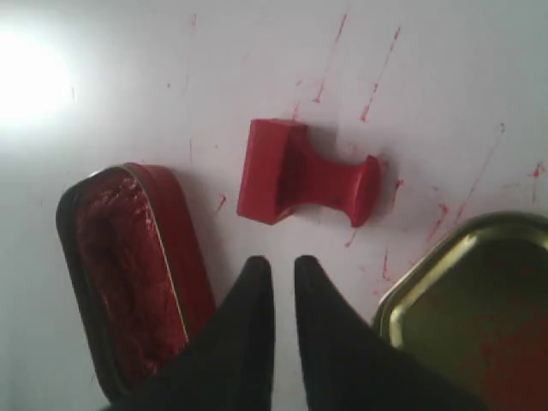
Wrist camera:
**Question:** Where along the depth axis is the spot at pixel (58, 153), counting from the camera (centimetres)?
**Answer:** 27.0 cm

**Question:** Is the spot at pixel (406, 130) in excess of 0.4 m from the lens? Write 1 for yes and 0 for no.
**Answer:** 0

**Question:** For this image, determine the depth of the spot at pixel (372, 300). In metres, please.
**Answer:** 0.170 m

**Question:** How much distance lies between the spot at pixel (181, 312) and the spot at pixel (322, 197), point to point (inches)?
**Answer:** 3.4 in

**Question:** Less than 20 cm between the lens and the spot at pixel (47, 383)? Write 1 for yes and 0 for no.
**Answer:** 0

